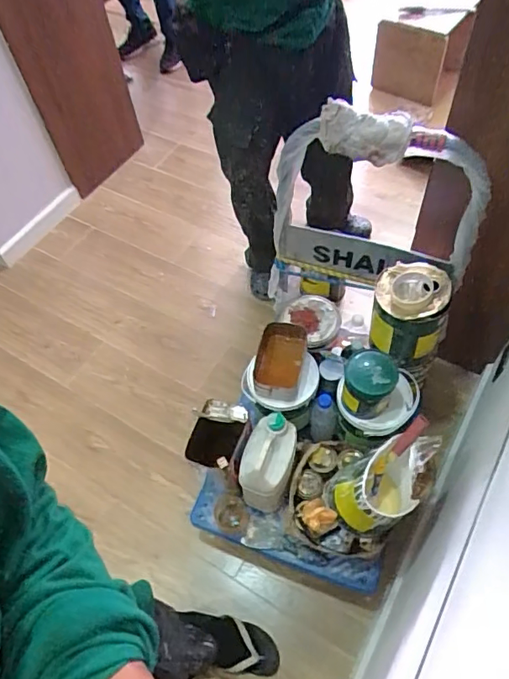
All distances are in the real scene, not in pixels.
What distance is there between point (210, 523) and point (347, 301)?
834mm

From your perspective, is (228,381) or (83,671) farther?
(228,381)

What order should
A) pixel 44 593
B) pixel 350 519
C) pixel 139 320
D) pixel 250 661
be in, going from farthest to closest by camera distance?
pixel 139 320
pixel 250 661
pixel 350 519
pixel 44 593

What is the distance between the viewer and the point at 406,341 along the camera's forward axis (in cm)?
109.3

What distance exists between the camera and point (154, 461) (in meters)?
1.48

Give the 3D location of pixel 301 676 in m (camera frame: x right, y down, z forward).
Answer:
(0.107, 0.778, 1.169)

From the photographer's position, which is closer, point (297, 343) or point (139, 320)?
point (297, 343)

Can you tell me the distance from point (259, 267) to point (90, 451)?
2.684 ft

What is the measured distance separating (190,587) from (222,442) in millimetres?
447

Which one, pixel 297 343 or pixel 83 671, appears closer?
pixel 83 671

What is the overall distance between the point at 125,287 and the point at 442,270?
1.16 meters

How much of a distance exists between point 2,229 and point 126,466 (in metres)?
0.95

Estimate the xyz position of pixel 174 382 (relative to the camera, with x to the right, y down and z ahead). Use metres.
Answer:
(-0.254, 0.137, 1.605)

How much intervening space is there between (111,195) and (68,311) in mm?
551

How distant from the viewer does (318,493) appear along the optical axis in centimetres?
117.1

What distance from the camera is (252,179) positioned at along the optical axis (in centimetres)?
147.6

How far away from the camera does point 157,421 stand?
1542mm

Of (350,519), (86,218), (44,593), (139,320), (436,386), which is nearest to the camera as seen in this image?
(44,593)

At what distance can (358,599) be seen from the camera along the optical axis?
4.118 feet

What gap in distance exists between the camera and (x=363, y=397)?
103.0 centimetres

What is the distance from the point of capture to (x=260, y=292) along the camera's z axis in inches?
70.93

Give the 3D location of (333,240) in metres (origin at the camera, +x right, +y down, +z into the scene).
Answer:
(0.186, -0.232, 1.190)

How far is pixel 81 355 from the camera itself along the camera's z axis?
1722 millimetres
